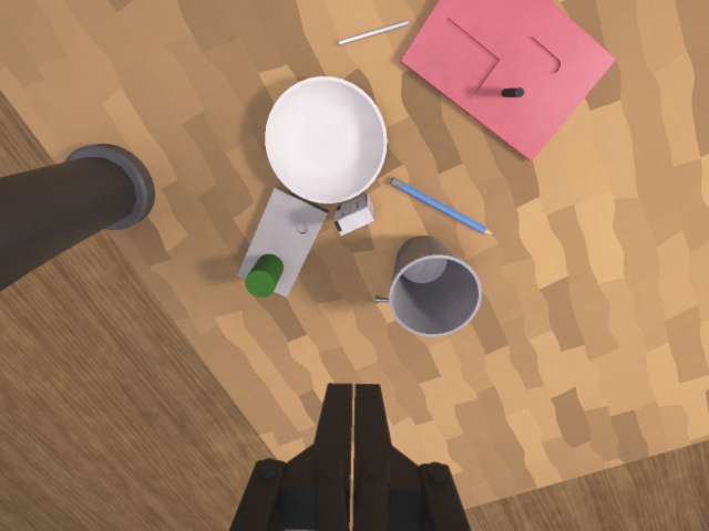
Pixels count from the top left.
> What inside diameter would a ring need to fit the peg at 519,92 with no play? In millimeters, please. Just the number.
8
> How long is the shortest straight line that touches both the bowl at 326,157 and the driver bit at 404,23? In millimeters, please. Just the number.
37
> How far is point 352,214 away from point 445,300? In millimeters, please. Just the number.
140
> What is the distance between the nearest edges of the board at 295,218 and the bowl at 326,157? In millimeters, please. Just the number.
15
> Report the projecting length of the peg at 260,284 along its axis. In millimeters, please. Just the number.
47
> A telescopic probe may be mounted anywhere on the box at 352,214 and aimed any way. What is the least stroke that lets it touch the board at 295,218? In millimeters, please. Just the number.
11
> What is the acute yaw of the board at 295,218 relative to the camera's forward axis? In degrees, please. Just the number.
23
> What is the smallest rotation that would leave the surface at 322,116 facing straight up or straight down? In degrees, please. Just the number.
0
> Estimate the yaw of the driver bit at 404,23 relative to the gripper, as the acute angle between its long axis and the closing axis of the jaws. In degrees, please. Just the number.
15
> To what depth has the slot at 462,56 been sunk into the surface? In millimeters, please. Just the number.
4
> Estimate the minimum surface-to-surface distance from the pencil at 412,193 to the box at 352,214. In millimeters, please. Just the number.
26
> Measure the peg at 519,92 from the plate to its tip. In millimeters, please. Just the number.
38
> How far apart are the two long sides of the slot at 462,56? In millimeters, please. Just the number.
34
